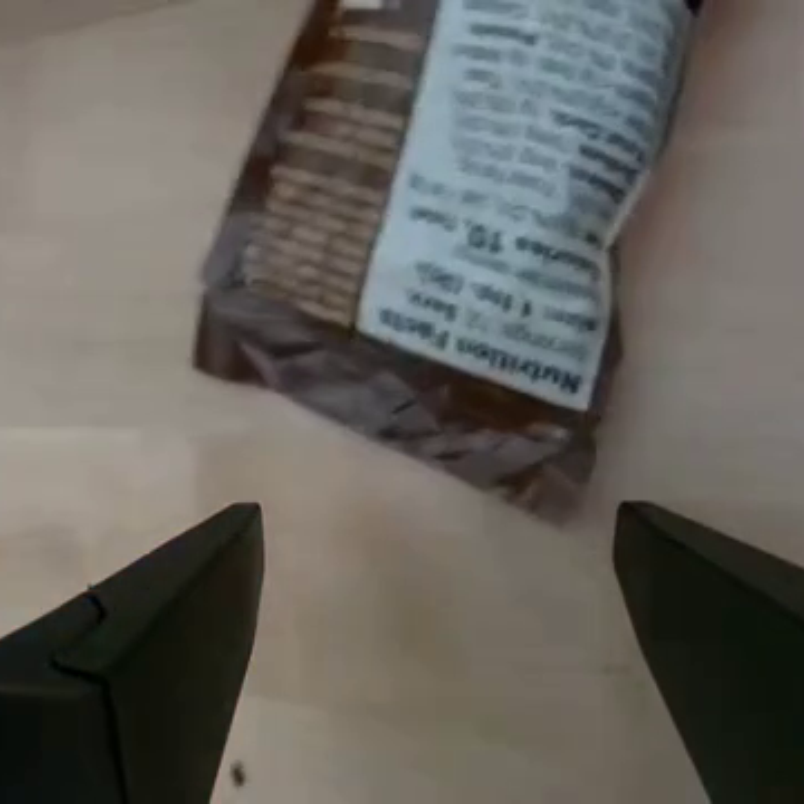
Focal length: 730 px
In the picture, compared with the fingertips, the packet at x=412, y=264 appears higher.
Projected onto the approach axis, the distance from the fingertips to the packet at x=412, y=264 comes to 1.8 cm.
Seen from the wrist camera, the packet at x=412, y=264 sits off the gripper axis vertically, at 3.7 cm up.
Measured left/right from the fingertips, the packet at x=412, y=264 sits 0.4 cm to the left.
